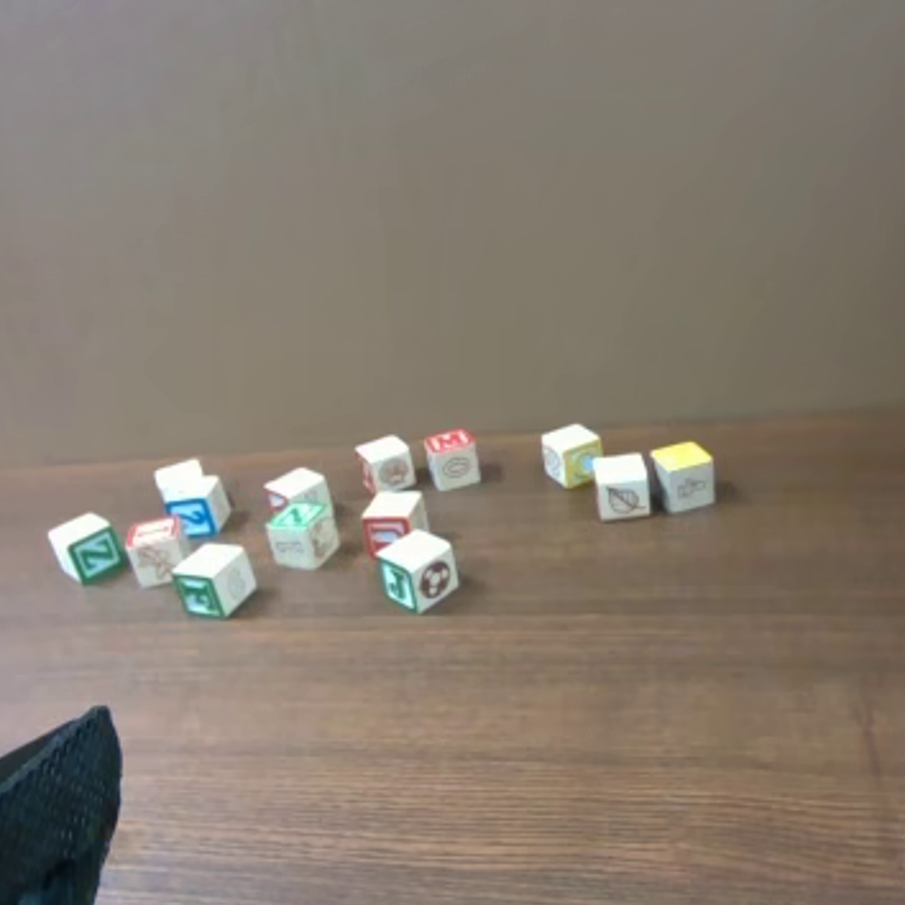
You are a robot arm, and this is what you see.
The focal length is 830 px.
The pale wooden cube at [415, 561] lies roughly thirty-five centimetres from the fingertips.
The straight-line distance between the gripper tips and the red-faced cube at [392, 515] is forty centimetres.
